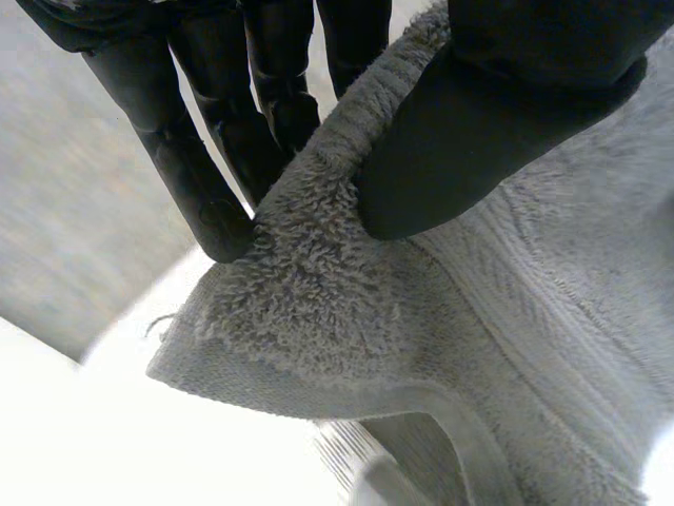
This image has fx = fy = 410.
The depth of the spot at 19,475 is 42cm.
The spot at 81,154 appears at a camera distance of 59cm.
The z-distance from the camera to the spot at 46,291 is 62cm.
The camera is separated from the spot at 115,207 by 63cm.
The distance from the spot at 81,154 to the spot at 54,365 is 31cm.
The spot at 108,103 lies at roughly 59cm from the camera.
